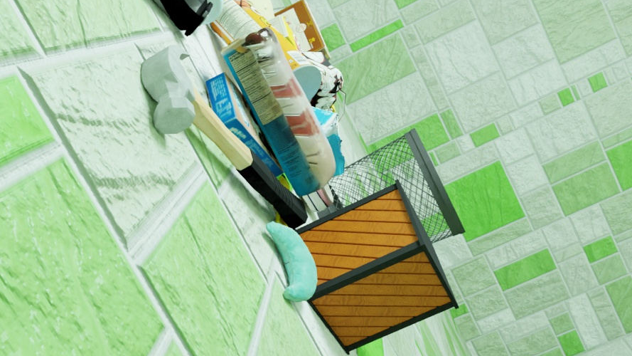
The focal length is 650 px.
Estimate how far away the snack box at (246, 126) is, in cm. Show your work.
Edges: (216, 75), (276, 177)
Real size across the line of sight ≈ 16.3 cm
Apparent size = sqrt((276 - 216)^2 + (177 - 75)^2) = 118 px
Distance from the camera = focal length * real size / apparent size = 650 * 16.3 / 118 = 89.8 cm
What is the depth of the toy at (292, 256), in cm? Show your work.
Edges: (282, 224), (302, 301)
Real size across the line of sight ≈ 10.1 cm
Apparent size = sqrt((302 - 282)^2 + (301 - 224)^2) = 80 px
Distance from the camera = focal length * real size / apparent size = 650 * 10.1 / 80 = 82.1 cm
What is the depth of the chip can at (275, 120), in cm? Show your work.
Edges: (243, 37), (321, 189)
Real size across the line of sight ≈ 23.4 cm
Apparent size = sqrt((321 - 243)^2 + (189 - 37)^2) = 171 px
Distance from the camera = focal length * real size / apparent size = 650 * 23.4 / 171 = 88.9 cm
